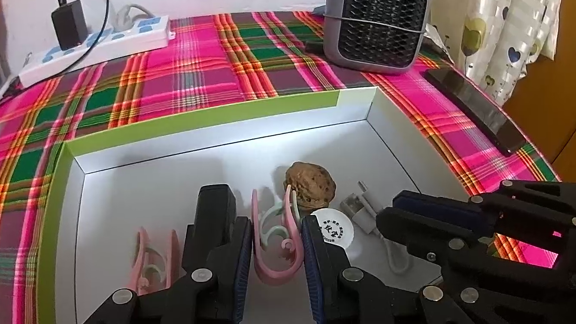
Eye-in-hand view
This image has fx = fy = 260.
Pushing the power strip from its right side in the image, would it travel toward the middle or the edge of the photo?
The edge
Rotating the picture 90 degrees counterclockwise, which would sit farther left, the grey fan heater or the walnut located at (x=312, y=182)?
The grey fan heater
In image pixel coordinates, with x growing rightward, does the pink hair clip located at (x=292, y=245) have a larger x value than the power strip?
Yes
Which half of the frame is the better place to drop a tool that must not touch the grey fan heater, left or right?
Left
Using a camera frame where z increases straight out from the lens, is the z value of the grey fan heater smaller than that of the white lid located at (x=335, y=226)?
No
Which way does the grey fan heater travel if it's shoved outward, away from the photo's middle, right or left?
Right
